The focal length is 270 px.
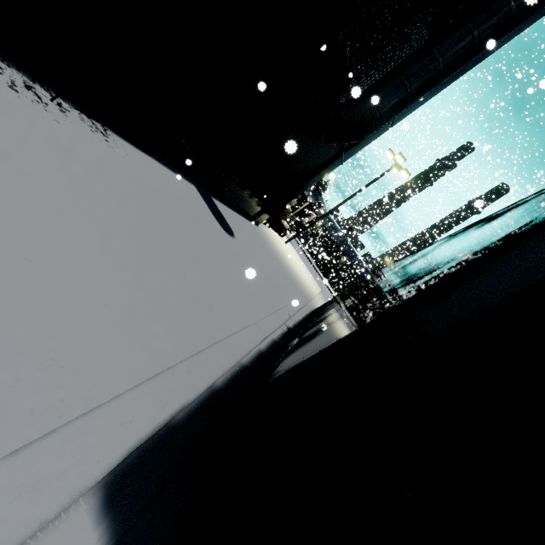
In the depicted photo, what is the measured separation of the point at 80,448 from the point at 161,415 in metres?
0.64

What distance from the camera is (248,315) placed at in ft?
16.9

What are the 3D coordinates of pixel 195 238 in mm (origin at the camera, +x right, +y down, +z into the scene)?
(-1460, -637, 5164)

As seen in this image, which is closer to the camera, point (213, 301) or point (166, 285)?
point (166, 285)

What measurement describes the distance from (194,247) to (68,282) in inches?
107

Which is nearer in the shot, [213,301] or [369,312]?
[369,312]

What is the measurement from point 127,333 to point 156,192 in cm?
325

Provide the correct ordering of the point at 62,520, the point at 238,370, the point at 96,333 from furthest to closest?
1. the point at 238,370
2. the point at 96,333
3. the point at 62,520

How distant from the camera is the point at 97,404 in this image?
5.97 feet

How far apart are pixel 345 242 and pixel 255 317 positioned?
173 ft

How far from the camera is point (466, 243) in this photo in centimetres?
224

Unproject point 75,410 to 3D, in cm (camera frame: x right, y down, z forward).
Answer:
(-122, 85, 168)

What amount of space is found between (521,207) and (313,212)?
55.4m

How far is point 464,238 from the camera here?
272cm

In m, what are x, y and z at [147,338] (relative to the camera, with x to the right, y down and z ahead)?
(-1.17, 0.62, 2.56)

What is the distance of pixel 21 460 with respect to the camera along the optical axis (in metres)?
1.32

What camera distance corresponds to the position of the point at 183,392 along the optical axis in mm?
2494

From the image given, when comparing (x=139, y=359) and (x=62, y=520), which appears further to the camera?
(x=139, y=359)

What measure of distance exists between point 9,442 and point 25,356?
0.47m

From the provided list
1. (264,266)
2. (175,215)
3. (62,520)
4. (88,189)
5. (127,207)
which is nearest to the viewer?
(62,520)

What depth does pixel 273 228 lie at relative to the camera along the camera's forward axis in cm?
2033

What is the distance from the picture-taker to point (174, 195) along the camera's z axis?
5.64 m

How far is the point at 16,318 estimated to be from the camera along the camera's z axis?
5.57 feet
